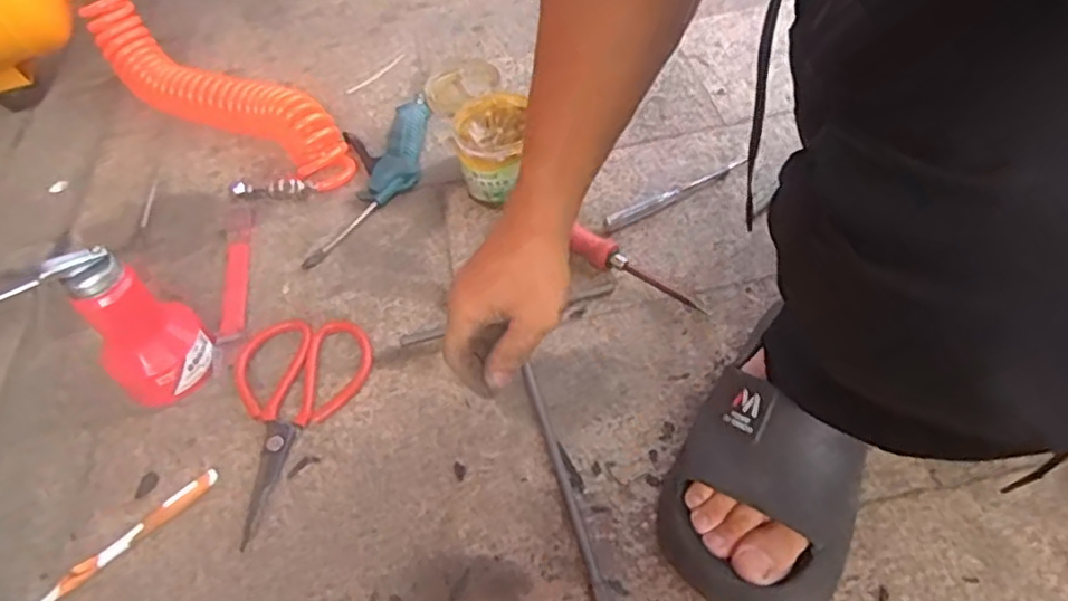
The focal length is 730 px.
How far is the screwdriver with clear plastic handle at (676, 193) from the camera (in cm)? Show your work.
Opposite edges: (602, 228), (746, 161)
Actual size ≈ 15.0 cm
Size in pixels = √((746 − 602)² + (228 − 161)²) = 159 px
Depth = focal length × actual size ÷ size in pixels = 730 × 15.0 ÷ 159 = 68.9 cm
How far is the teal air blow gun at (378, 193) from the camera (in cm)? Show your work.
Opposite edges: (419, 96), (316, 265)
Actual size ≈ 20.1 cm
Size in pixels = √((419 − 316)² + (265 − 96)²) = 198 px
Depth = focal length × actual size ÷ size in pixels = 730 × 20.1 ÷ 198 = 74.1 cm
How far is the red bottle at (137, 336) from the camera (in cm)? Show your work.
Opposite edges: (83, 249), (189, 394)
Actual size ≈ 13.8 cm
Size in pixels = √((189 − 83)² + (394 − 249)²) = 180 px
Depth = focal length × actual size ÷ size in pixels = 730 × 13.8 ÷ 180 = 56.0 cm
